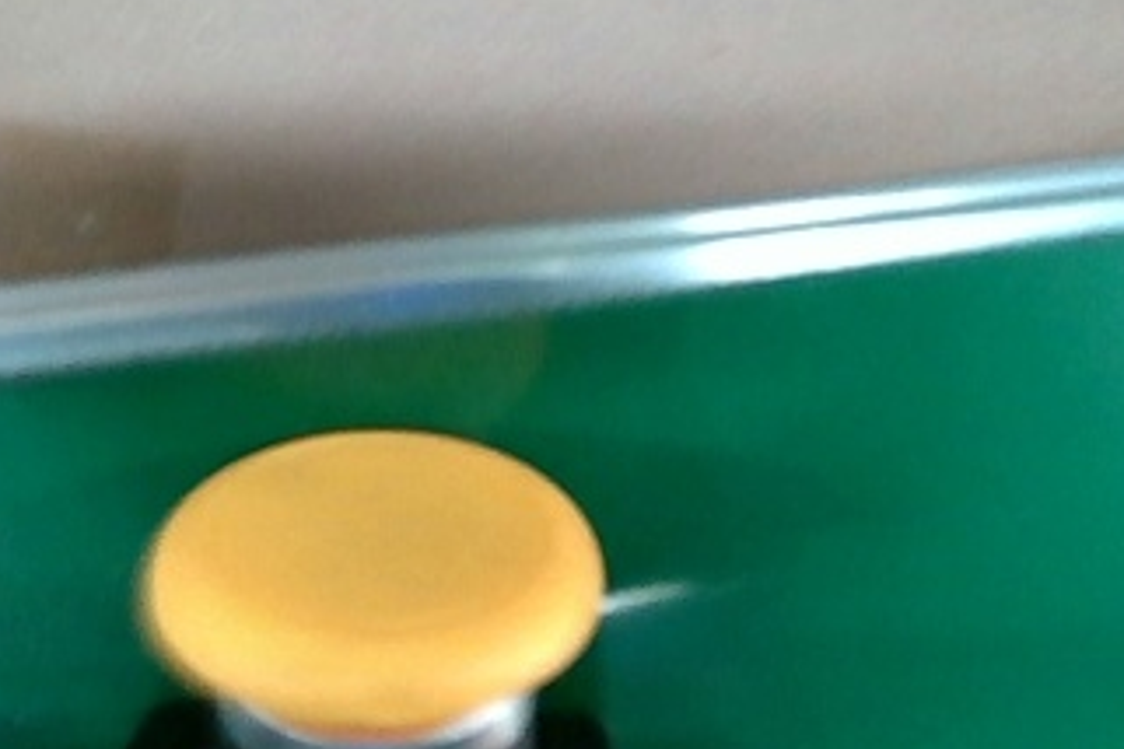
**Question:** Keeping the camera still, which direction would the yellow-capped button near x=379, y=582 have to move to be centred left-to-right in the image? Answer left or right. Return JSON.
**Answer:** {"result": "right"}

**Question:** Is the yellow-capped button near x=379, y=582 narrow enough to fit between fingers that open to 30 millimeters? Return JSON.
**Answer:** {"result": false}

